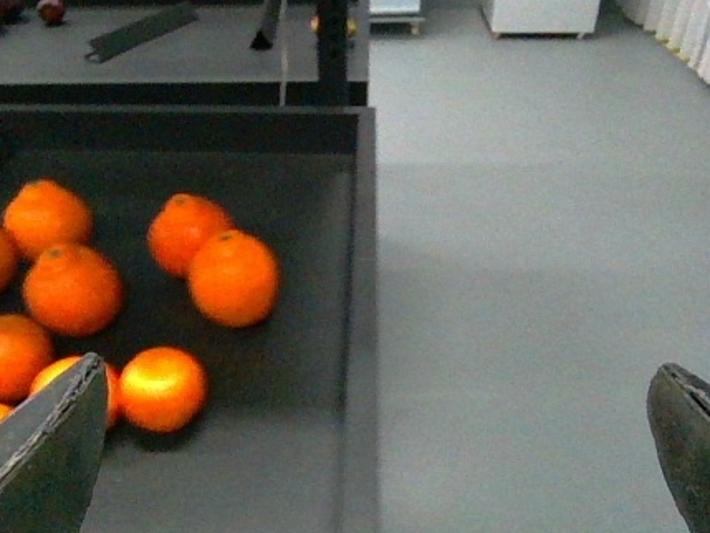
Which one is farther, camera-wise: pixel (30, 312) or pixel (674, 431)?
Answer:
Pixel (30, 312)
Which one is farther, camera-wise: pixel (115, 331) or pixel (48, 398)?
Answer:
Pixel (115, 331)
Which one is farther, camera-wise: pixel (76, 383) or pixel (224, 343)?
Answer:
Pixel (224, 343)
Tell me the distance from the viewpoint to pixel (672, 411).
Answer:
9.7 cm
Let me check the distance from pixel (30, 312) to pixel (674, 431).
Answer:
66.5 cm
